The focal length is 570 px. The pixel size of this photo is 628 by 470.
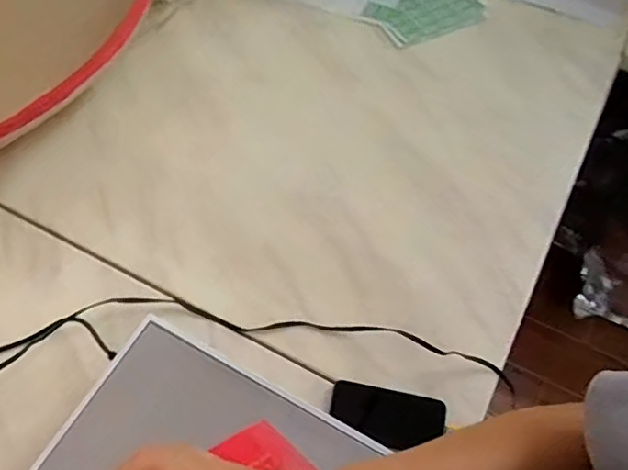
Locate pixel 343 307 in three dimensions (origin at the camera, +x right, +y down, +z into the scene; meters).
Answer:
(0.042, 0.102, 0.801)

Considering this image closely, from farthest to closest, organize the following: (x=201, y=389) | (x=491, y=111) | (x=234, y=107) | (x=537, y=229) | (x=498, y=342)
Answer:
(x=491, y=111) > (x=234, y=107) > (x=537, y=229) > (x=498, y=342) > (x=201, y=389)

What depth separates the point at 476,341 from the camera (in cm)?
77.9

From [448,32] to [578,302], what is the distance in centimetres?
87.0

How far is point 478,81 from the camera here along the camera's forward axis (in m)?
1.062

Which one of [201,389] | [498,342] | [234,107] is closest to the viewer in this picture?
[201,389]

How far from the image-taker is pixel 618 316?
5.155ft

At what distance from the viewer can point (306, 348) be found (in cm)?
76.3

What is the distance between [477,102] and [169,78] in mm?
575

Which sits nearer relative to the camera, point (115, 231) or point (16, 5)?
point (115, 231)

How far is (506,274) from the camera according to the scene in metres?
0.875

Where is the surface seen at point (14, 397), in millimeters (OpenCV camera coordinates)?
(-380, 207, 724)

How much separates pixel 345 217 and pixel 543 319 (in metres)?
0.997

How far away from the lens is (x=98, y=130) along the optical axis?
0.905 m

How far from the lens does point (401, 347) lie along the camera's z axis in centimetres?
74.1

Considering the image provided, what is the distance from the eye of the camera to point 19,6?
1.117 m

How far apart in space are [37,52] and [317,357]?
88.1 cm

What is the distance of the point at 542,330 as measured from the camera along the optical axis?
5.299 ft

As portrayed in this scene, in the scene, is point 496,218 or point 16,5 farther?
point 16,5

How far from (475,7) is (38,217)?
0.842m

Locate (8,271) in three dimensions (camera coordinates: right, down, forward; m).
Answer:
(-0.439, 0.052, 0.820)

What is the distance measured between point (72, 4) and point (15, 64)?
18.4cm
